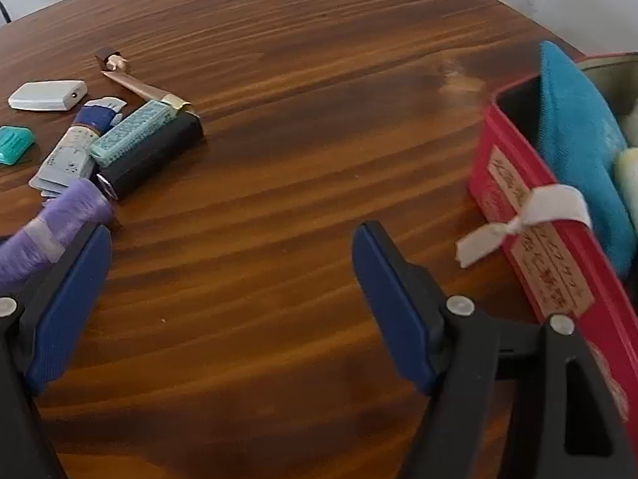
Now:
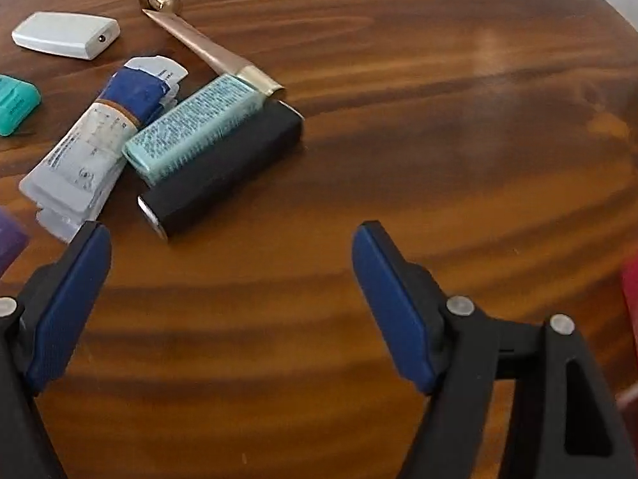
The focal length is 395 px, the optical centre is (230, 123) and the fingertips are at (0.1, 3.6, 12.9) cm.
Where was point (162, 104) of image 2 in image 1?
[113, 122]
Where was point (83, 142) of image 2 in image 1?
[68, 148]
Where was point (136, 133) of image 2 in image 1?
[97, 139]
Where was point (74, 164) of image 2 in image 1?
[64, 160]
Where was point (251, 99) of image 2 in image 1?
[167, 111]
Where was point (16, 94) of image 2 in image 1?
[16, 135]
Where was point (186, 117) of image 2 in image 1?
[125, 126]
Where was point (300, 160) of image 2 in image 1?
[205, 147]
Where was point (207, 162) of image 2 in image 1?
[140, 149]
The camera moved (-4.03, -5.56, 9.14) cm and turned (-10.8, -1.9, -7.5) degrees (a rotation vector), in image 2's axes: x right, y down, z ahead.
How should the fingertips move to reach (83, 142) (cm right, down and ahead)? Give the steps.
Same point in image 1: (68, 148)
Lens distortion: small
Without the rotation = (68, 148) rotated by (10.8, 1.9, 7.5) degrees = (84, 53)
Parallax in y = 53 - 142 = -89 px
Pixels from centre = 53 - 123 = -70 px
Depth = (focal length * move down - pixels from centre * move ahead) / parallax = (395 * (-5.56) - (-70) * 9.14) / (-89) = (-2196.2 - (-639.8)) / (-89) = -1556.4 / (-89) = 17.5 cm
Right of the camera ~ -6.8 cm
Down from the camera ~ 0.9 cm
Offset = (right, down, depth) - fingertips = (-6.8, 0.9, 17.5) - (0.1, 3.6, 12.9) = (-6.9, -2.7, 4.6) cm
Would closing now pinch that exact spot? no
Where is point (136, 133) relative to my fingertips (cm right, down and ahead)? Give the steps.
Same point in image 1: (97, 139)
Lens distortion: small
Without the rotation = (97, 139) rotated by (10.8, 1.9, 7.5) degrees = (114, 48)
Parallax in y = 48 - 133 = -85 px
Pixels from centre = 48 - 123 = -75 px
Depth = (focal length * move down - pixels from centre * move ahead) / parallax = (395 * (-5.56) - (-75) * 9.14) / (-85) = (-2196.2 - (-685.5)) / (-85) = -1510.7 / (-85) = 17.8 cm
Right of the camera = (x - centre x) * depth / focal length = (136 - 230) * 17.8 / 395 = -4.2 cm
Down from the camera = (y - centre y) * depth / focal length = (133 - 123) * 17.8 / 395 = 0.5 cm
Offset = (right, down, depth) - fingertips = (-4.2, 0.5, 17.8) - (0.1, 3.6, 12.9) = (-4.3, -3.1, 4.9) cm
Would closing now pinch that exact spot? no
